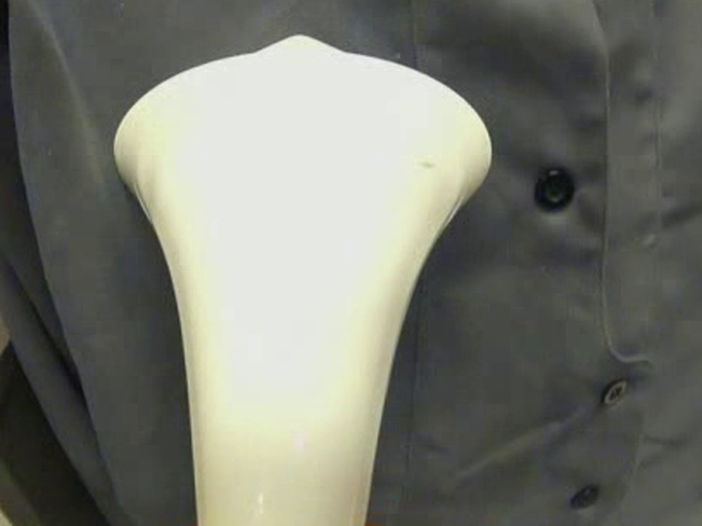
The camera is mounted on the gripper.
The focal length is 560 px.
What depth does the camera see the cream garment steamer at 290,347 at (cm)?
About 11.1 centimeters.
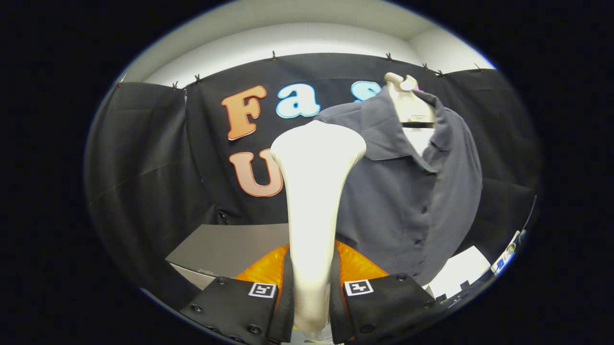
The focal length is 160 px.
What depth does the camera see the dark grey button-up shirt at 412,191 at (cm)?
About 26.3 centimeters.
